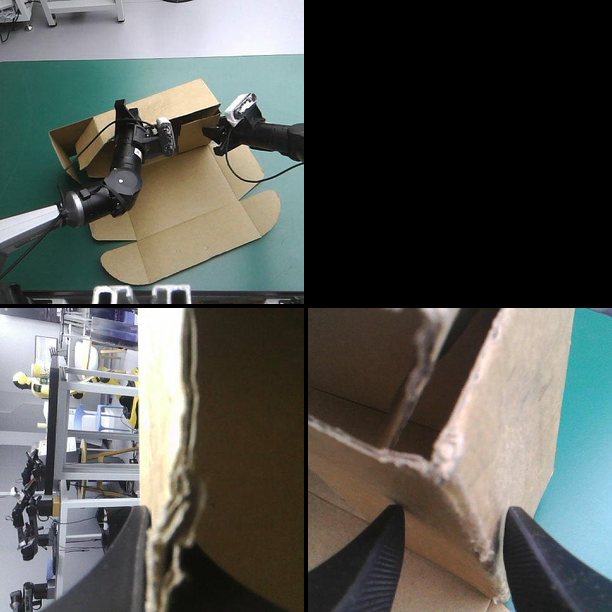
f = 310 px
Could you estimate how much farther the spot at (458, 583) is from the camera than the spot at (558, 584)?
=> 16.1 centimeters.
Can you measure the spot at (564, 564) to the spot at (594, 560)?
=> 17.6 centimeters.
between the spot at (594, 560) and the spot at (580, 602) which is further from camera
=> The spot at (594, 560).
